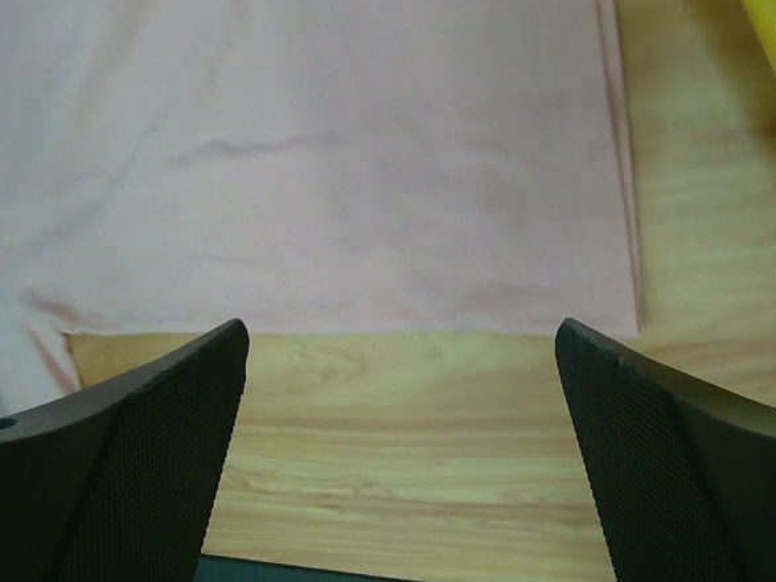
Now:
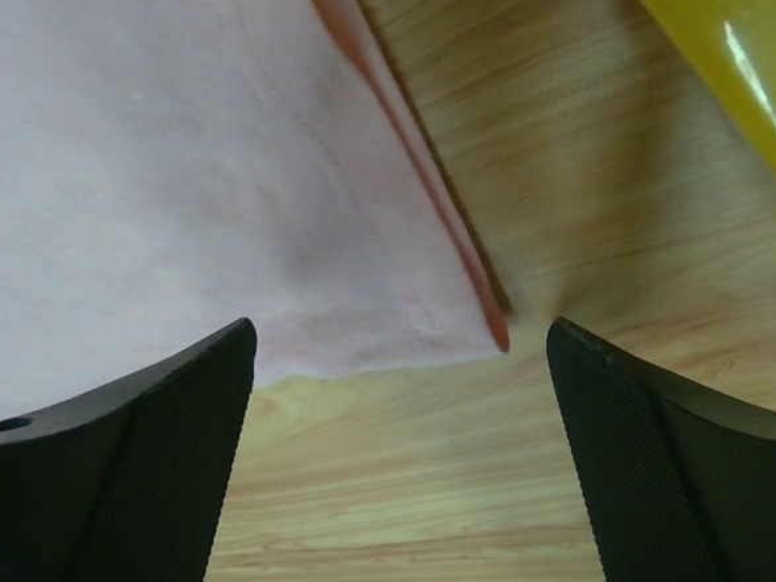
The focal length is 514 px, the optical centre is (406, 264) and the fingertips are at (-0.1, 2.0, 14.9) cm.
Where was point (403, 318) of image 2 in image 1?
[575, 299]
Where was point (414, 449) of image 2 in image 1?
[533, 411]
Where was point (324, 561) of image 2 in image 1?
[399, 513]
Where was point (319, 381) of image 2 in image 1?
[489, 336]
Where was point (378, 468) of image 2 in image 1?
[495, 425]
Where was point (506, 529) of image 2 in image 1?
[574, 504]
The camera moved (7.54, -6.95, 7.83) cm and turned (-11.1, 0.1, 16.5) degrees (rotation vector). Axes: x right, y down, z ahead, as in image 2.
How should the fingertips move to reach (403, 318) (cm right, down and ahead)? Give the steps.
In image 1: (575, 299)
Lens distortion: small
With the camera's turn undone = (575, 299) rotated by (11.1, -0.1, -16.5) degrees = (565, 150)
Shift in y = 150 - 318 = -168 px
Pixels from centre = 150 - 264 = -114 px
Depth = (focal length * move down - pixels from centre * move ahead) / shift = (514 * (-6.95) - (-114) * 7.83) / (-168) = (-3572.3 - (-892.62)) / (-168) = -2679.68 / (-168) = 16.0 cm
Right of the camera = (x - centre x) * depth / focal length = (403 - 406) * 16.0 / 514 = -0.1 cm
Down from the camera = (y - centre y) * depth / focal length = (318 - 264) * 16.0 / 514 = 1.7 cm
Offset = (right, down, depth) - fingertips = (-0.1, 1.7, 16.0) - (-0.1, 2.0, 14.9) = (0.0, -0.3, 1.1) cm
If I closed now, would that point be between the fingertips? maybe
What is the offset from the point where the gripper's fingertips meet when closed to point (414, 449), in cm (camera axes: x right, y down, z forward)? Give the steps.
In image 1: (533, 411)
Lens distortion: small
With the camera's turn undone = (533, 411) rotated by (11.1, -0.1, -16.5) degrees = (550, 269)
Shift in y = 269 - 449 = -180 px
Pixels from centre = 269 - 264 = 5 px
Depth = (focal length * move down - pixels from centre * move ahead) / shift = (514 * (-6.95) - 5 * 7.83) / (-180) = (-3572.3 - 39.15) / (-180) = -3611.45 / (-180) = 20.1 cm
Right of the camera = (x - centre x) * depth / focal length = (414 - 406) * 20.1 / 514 = 0.3 cm
Down from the camera = (y - centre y) * depth / focal length = (449 - 264) * 20.1 / 514 = 7.2 cm
Offset = (right, down, depth) - fingertips = (0.3, 7.2, 20.1) - (-0.1, 2.0, 14.9) = (0.4, 5.2, 5.2) cm
If I closed now, would that point be between the fingertips? no
